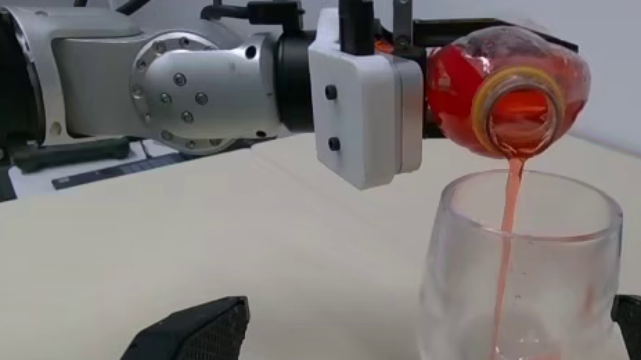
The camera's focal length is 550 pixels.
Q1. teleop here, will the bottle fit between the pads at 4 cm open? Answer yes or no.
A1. no

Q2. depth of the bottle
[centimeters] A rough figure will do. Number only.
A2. 19

